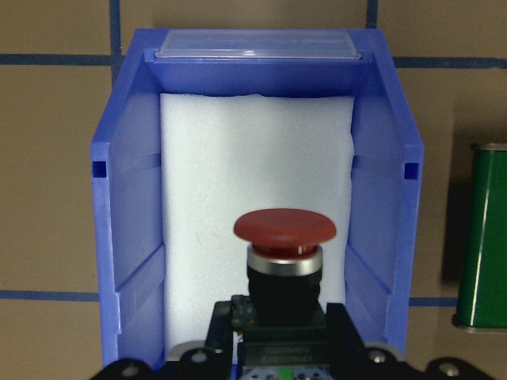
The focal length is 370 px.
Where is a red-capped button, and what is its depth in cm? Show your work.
Location: (272, 229)
Endpoints: (234, 226), (335, 234)
Apparent size = √((335 - 234)² + (234 - 226)²) = 101 px
Actual size ≈ 3.8 cm
Distance = focal length × actual size / apparent size = 370 × 3.8 / 101 = 13.9 cm
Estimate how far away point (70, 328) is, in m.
0.39
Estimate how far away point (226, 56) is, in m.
0.28
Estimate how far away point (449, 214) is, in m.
0.37
